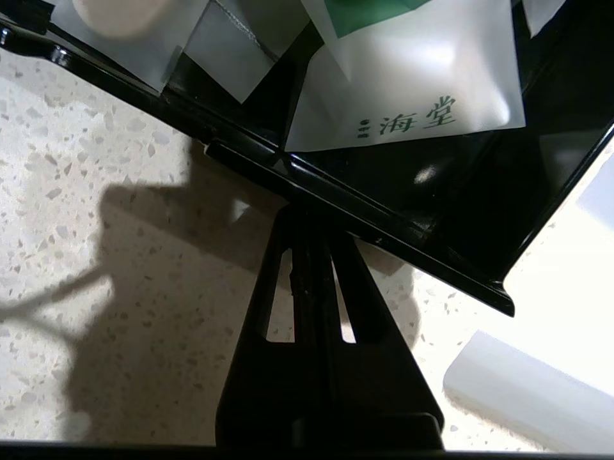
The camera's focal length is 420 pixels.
In this photo, does the point at (576, 298) lie less than 200 mm from the point the shot was taken from? Answer yes or no.
no
what depth is the point at (66, 155) at
about 138 mm
Which one is deeper in the image, the point at (158, 389) or the point at (18, 156)?
the point at (158, 389)
Between the point at (574, 308) and the point at (130, 232), what's closest to the camera?
the point at (130, 232)
Estimate depth: the point at (174, 421).
about 173 mm
